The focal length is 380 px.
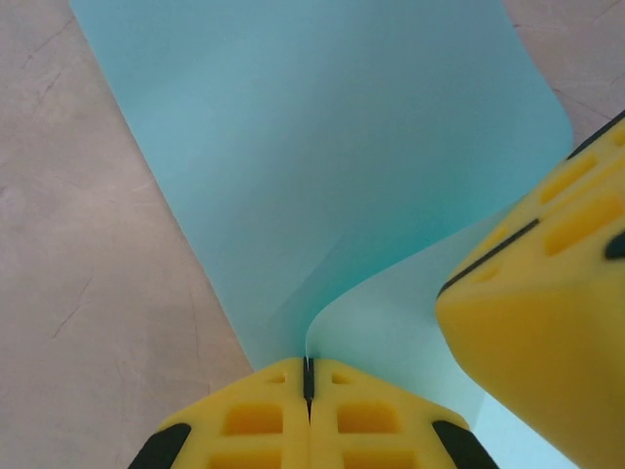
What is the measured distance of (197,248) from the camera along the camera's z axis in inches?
3.55

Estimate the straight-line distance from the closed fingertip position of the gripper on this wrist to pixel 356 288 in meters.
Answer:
0.025

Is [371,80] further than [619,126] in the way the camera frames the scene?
Yes

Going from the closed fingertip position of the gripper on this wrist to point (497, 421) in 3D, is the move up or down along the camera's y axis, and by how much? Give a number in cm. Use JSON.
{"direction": "down", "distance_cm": 1.8}

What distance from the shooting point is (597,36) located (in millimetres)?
100

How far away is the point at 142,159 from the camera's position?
0.087 m

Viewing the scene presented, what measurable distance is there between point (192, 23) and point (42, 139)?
4.2 cm

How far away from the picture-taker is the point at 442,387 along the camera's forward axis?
104 millimetres

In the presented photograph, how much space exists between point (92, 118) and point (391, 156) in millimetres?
70

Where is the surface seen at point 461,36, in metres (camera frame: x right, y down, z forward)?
(0.039, -0.050, 0.095)

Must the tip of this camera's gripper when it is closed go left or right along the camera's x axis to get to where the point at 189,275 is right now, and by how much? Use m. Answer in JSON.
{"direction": "left", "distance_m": 0.028}

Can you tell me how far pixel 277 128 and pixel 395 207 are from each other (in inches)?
1.36

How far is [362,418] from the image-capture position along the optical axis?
2.82 inches

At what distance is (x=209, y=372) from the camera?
9.3 cm

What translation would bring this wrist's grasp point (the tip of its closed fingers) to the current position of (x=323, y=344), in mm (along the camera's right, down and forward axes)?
(3, -8, 2)

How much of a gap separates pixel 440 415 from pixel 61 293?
0.274ft

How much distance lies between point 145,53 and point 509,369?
0.307 ft

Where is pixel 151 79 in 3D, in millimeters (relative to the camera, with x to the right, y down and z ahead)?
(-35, -35, 86)

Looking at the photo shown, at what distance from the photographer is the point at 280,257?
0.093 meters

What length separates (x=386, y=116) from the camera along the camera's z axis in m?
0.094

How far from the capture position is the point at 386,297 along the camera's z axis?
98 mm

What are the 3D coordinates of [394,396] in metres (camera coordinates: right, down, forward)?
(0.016, 0.030, 0.071)

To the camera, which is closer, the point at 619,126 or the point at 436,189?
the point at 619,126

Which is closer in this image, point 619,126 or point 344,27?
point 619,126

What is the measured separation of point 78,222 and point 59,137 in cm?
1.9
